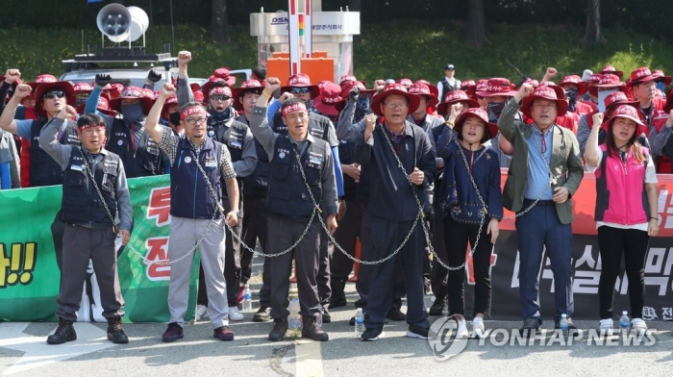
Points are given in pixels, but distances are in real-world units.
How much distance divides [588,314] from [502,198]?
143cm

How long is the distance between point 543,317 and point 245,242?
2.87 meters

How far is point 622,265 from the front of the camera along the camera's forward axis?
9484 millimetres

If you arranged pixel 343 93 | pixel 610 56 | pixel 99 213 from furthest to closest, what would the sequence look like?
pixel 610 56, pixel 343 93, pixel 99 213

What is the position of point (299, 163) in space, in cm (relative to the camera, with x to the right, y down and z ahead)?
(-30, -20, 866)

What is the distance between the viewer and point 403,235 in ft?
28.8

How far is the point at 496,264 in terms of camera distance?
9.54 meters

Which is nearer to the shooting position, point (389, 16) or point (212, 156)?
point (212, 156)

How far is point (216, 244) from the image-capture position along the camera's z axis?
8.81 meters

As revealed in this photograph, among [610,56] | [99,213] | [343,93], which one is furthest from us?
[610,56]

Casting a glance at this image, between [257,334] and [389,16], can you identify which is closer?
[257,334]

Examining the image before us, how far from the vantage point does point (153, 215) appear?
9578mm

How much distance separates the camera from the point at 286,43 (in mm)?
19750

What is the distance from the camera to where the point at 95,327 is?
9.21 m

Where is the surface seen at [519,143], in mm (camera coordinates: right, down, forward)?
(1517, -370, 8773)

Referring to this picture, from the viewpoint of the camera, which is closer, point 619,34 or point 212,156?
point 212,156

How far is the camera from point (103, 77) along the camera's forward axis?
1030cm

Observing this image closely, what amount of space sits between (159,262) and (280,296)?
140 centimetres

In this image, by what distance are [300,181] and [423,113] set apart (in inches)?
70.5

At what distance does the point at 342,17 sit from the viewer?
20.0 m

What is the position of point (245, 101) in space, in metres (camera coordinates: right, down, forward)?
(-0.89, -0.85, 10.34)

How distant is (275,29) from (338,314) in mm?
10819

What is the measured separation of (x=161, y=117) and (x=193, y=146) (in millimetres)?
2246
